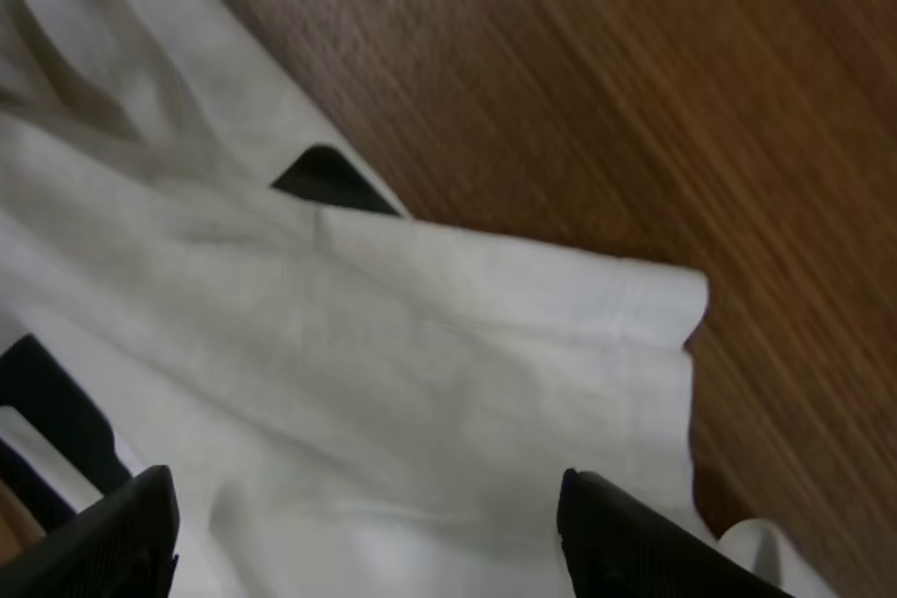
Still short of the white cloth at 369,367 after the jaws advance 8 cm straight ahead?

Nope.

